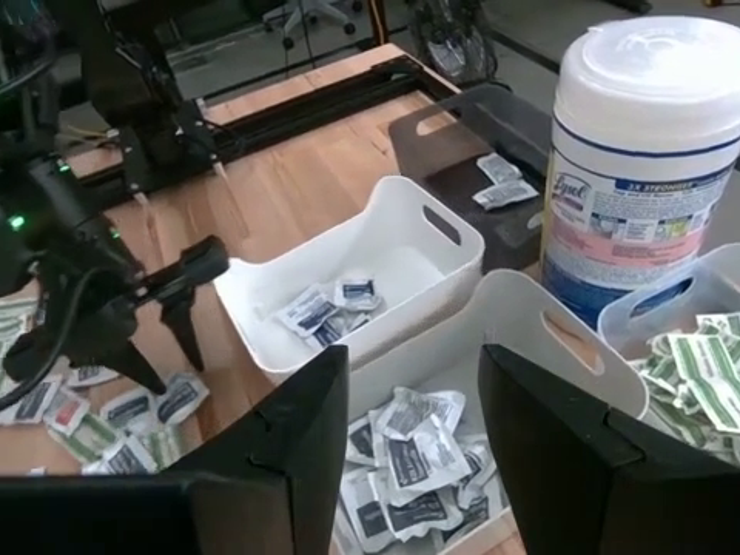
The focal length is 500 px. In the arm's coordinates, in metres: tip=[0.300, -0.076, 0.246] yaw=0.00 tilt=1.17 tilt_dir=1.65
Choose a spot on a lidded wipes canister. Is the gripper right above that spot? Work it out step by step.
Lidded wipes canister: pixel (657, 147)
Spot straight below the gripper: below the image
Gap right in the image ≈ 0.128 m
Gap up in the image ≈ 0.171 m
Image right, in the arm's axes = (cos(yaw), sin(yaw)) = (cos(0.00), sin(0.00)) = (1.000, 0.000)
Image up, in the arm's axes = (-sin(yaw), cos(yaw)) = (0.000, 1.000)
Move = gap right × image right + gap up × image up = 0.128 × (1.000, 0.000) + 0.171 × (0.000, 1.000) = (0.128, 0.171) m
Target = tip + move = (0.300, -0.076) + (0.128, 0.171) = (0.428, 0.095) m
Length of the move = √(0.128² + 0.171²) = 0.214 m
Lined up (within 0.02 m)? 0.214 ≥ 0.02, so no
